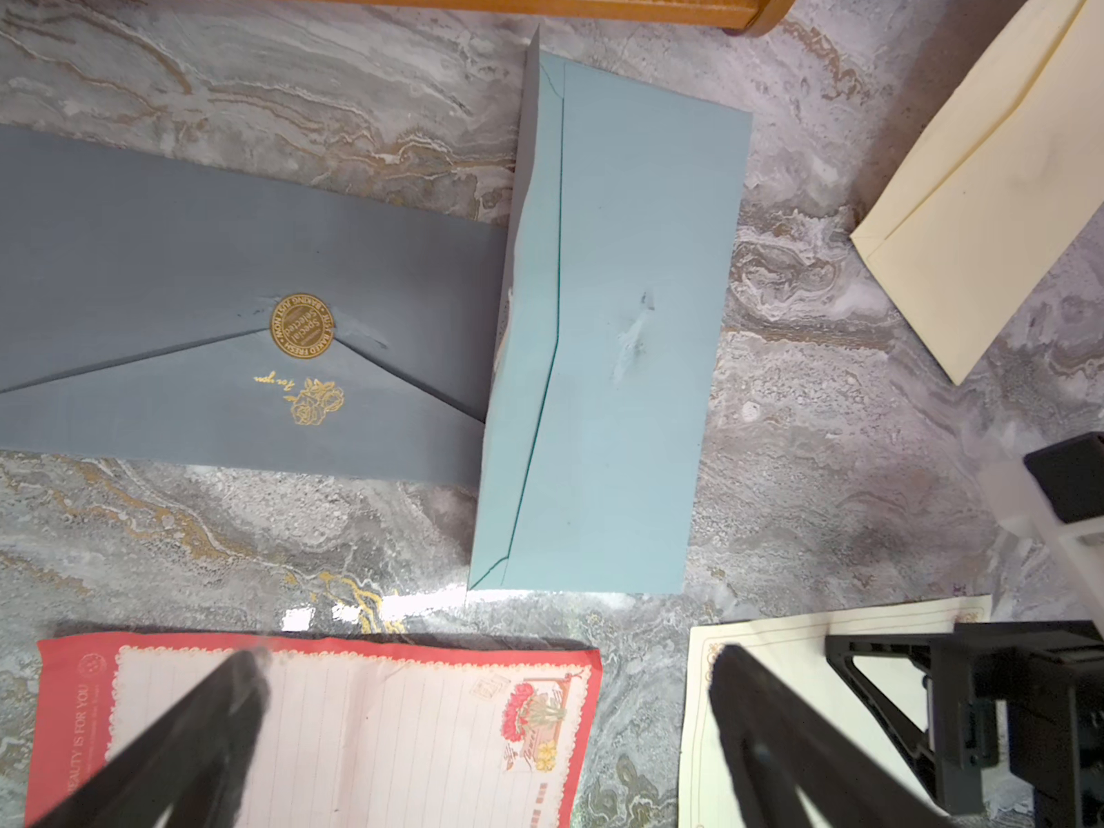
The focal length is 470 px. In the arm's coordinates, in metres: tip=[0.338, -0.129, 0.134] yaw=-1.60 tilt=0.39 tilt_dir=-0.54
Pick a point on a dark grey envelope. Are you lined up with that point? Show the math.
Dark grey envelope: pixel (234, 299)
Where the gripper would land: (436, 488)
Error right in the image ≈ -0.080 m
Error up in the image ≈ 0.079 m
Image right, in the arm's axes = (cos(yaw), sin(yaw)) = (cos(-1.60), sin(-1.60)) = (-0.029, -1.000)
Image up, in the arm's axes = (-sin(yaw), cos(yaw)) = (1.000, -0.029)
Move = error right · image right + error up · image up = -0.080 · (-0.029, -1.000) + 0.079 · (1.000, -0.029) = (0.081, 0.078) m
Target = tip + move = (0.338, -0.129) + (0.081, 0.078) = (0.419, -0.051) m
Distance to move = √(0.081² + 0.078²) = 0.112 m
Lined up (within 0.02 m)? 0.112 ≥ 0.02, so no
